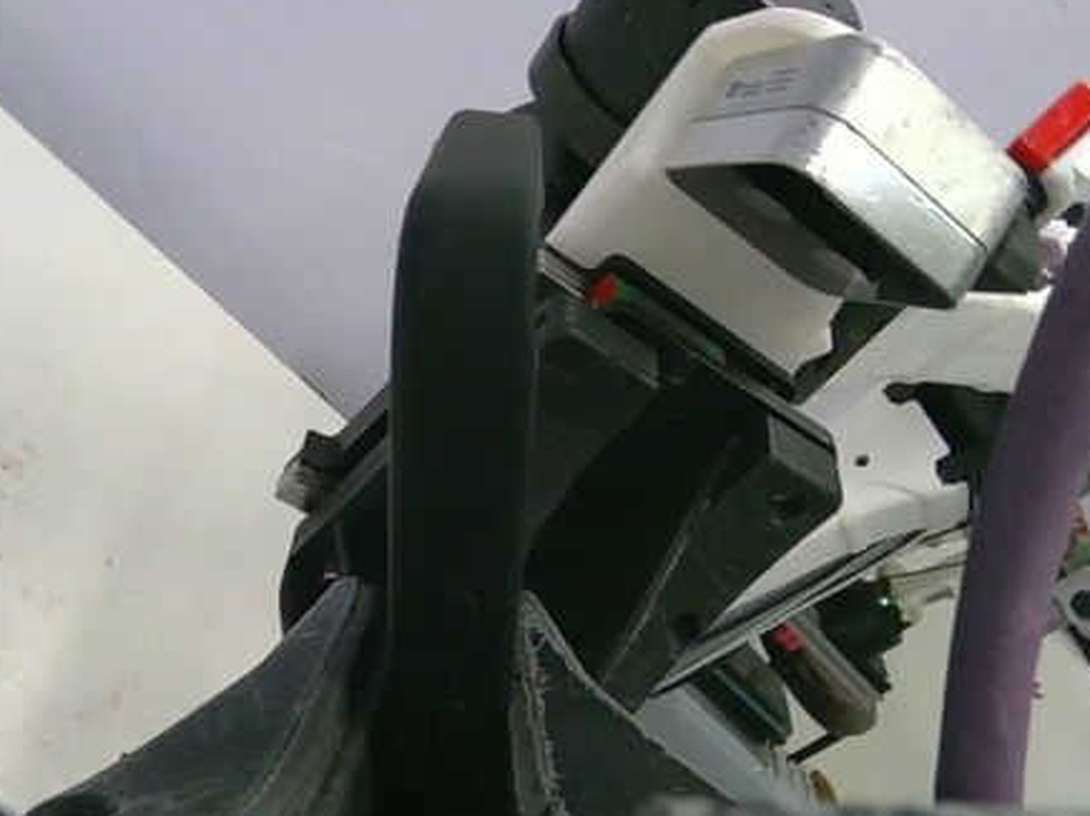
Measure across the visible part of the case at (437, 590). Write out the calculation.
Real span ≈ 1.1 cm
Edge pixels: (386, 588), (519, 595)
Span in the image = √((519 - 386)² + (595 - 588)²) = 133 px
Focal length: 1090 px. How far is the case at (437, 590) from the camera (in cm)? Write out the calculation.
Depth = focal length × real span / span in the image = 1090 × 1.1 / 133 = 9.0 cm
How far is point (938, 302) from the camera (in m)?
0.17
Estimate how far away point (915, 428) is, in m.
0.51
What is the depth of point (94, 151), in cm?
74.2
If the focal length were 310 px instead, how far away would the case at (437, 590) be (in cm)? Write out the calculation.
Depth = focal length × real span / span in the image = 310 × 1.1 / 133 = 2.6 cm
